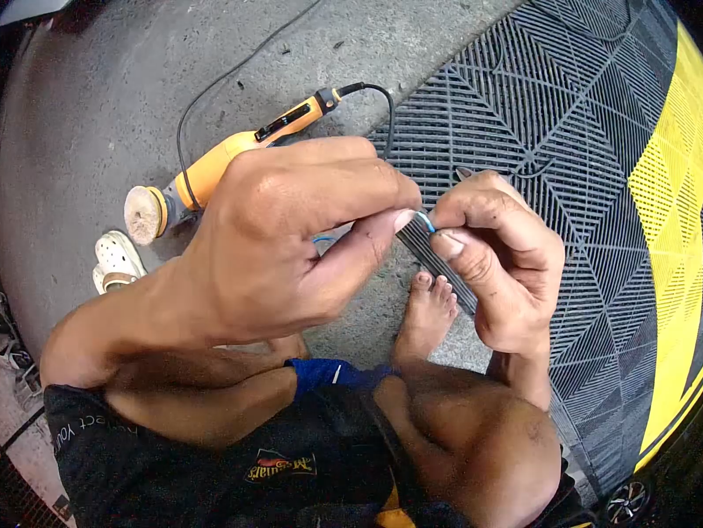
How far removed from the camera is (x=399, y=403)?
28.5 cm

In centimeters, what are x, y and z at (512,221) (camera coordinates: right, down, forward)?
(7.2, -1.8, 10.4)

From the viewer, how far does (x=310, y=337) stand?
0.52 m

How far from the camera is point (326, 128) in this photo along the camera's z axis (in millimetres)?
395

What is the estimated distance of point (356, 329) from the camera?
0.50 metres

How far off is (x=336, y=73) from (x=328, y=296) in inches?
16.36

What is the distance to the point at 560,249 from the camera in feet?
0.36

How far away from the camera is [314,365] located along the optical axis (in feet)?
1.38

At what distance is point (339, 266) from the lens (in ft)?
0.34

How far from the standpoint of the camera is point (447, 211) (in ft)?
0.37

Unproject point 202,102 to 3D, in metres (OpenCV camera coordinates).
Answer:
(-0.286, -0.312, 0.396)

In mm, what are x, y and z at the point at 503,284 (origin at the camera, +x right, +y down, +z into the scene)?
(74, 10, 117)

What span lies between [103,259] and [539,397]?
873 millimetres

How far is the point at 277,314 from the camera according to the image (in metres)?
0.09
